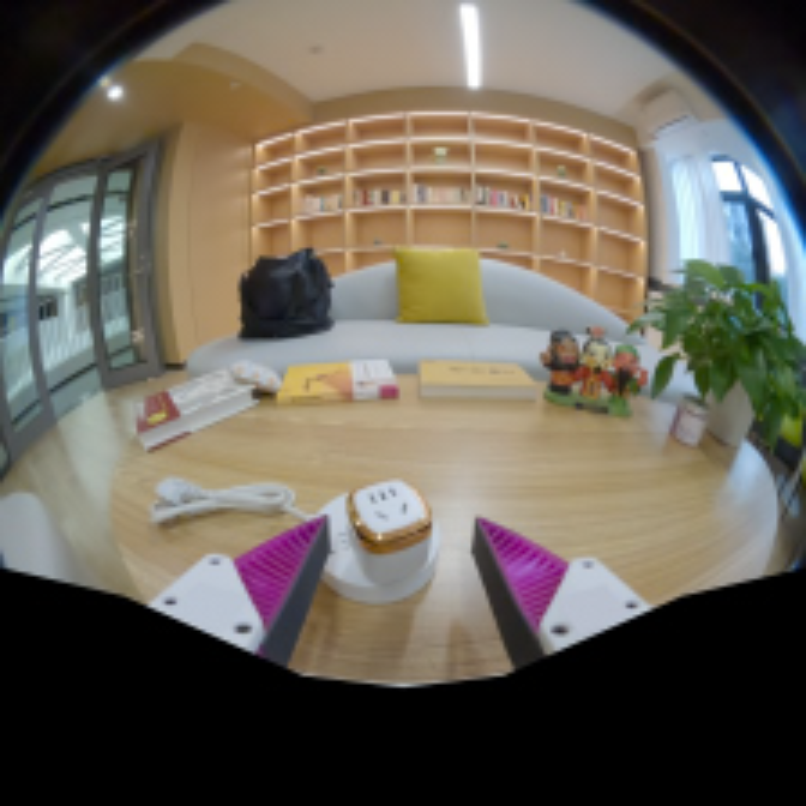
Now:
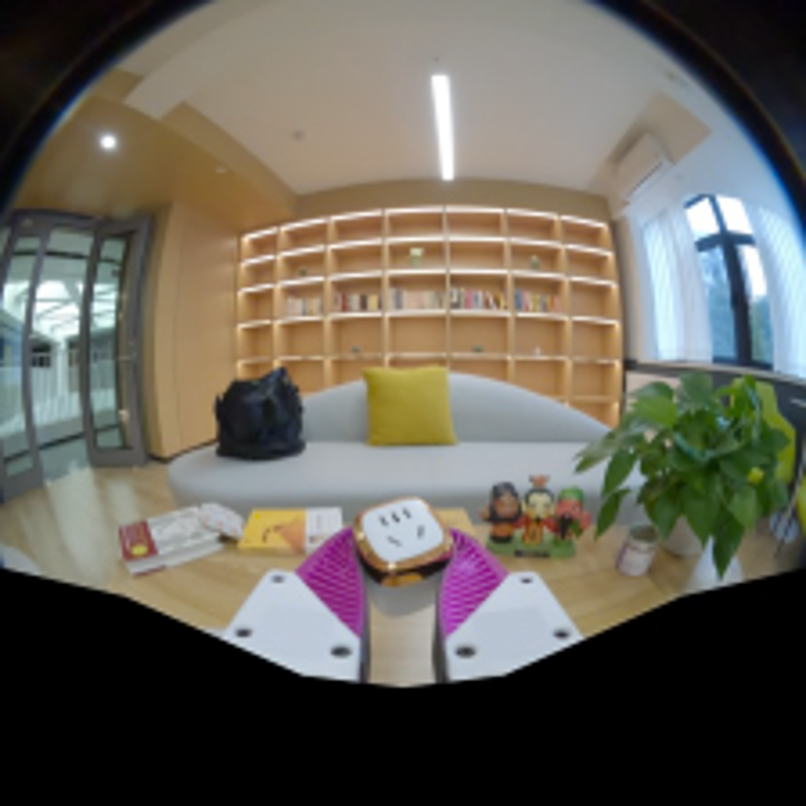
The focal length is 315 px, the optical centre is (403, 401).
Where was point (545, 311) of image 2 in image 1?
[571, 217]
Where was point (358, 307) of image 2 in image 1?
[379, 202]
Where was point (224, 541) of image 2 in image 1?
[260, 396]
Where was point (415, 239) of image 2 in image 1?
[439, 139]
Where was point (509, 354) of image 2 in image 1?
[534, 253]
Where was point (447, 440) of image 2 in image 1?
[480, 321]
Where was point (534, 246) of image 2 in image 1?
[561, 157]
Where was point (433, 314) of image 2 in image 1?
[458, 209]
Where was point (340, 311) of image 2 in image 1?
[360, 205]
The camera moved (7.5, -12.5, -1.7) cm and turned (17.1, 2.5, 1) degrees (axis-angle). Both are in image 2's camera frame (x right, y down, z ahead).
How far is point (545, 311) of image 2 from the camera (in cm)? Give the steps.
Same point in image 1: (571, 217)
Lens distortion: too large to triangulate
Depth ≈ 275.6 cm
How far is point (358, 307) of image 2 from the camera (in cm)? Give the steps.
Same point in image 1: (379, 202)
Lens distortion: too large to triangulate
Depth ≈ 292.6 cm
